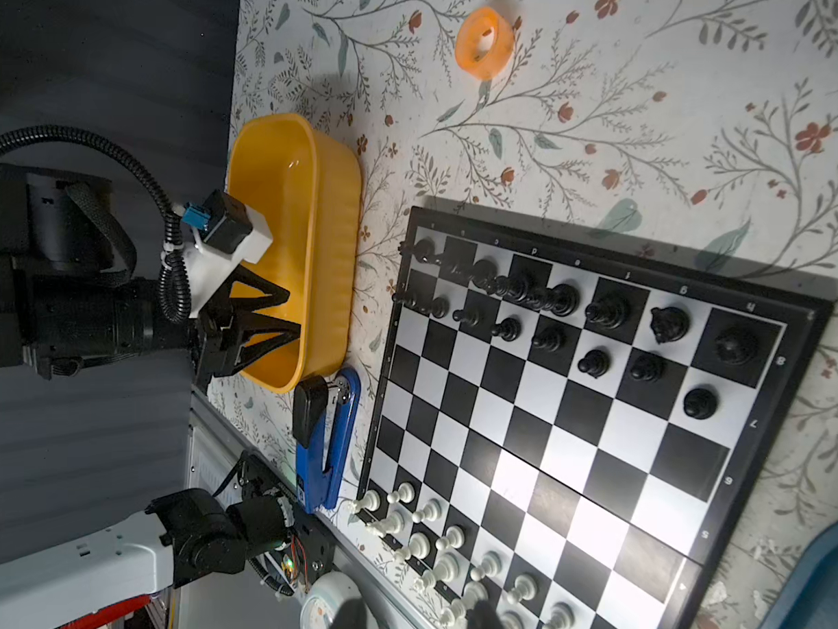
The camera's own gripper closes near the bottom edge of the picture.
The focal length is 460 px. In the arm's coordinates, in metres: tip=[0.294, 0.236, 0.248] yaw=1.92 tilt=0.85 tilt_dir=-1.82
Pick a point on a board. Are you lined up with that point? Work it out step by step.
Board: pixel (571, 466)
Going straight down, the gripper lands at: (686, 449)
Error right in the picture ≈ -0.068 m
Error up in the picture ≈ -0.020 m
Picture right, in the arm's axes = (cos(yaw), sin(yaw)) = (cos(1.92), sin(1.92)) = (-0.342, 0.940)
Picture up, in the arm's axes = (-sin(yaw), cos(yaw)) = (-0.940, -0.342)
Move = error right · picture right + error up · picture up = -0.068 · (-0.342, 0.940) + (-0.020) · (-0.940, -0.342) = (0.042, -0.057) m
Target = tip + move = (0.294, 0.236) + (0.042, -0.057) = (0.336, 0.179) m
Length of the move = √(0.042² + (-0.057)²) = 0.071 m
Lined up (within 0.02 m)? 0.071 ≥ 0.02, so no
